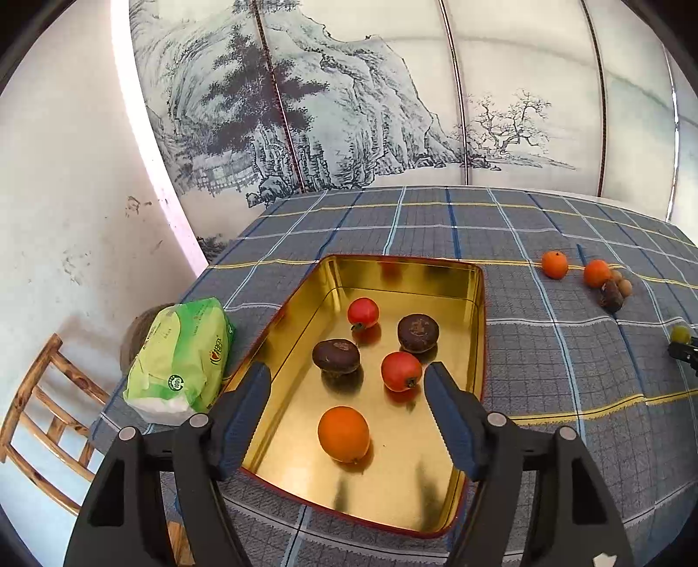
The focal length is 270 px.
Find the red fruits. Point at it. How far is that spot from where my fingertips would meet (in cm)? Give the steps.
Where the fingertips would meet: pixel (346, 366), depth ≈ 13.1 cm
Red fruits: pixel (402, 371), depth ≈ 19.6 cm
Forward = object depth - fingertip depth = 19.6 - 13.1 = 6.5 cm
Right of the fingertips ≈ 4.2 cm
Down from the fingertips ≈ 2.2 cm
Total distance = √(forward² + right² + down²) = √(6.5² + 4.2² + 2.2²) = 8.0 cm
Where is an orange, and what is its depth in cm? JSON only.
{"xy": [343, 433], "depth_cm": 15.8}
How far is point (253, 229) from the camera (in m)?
0.572
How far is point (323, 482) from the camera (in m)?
0.162
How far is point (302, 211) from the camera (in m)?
0.597
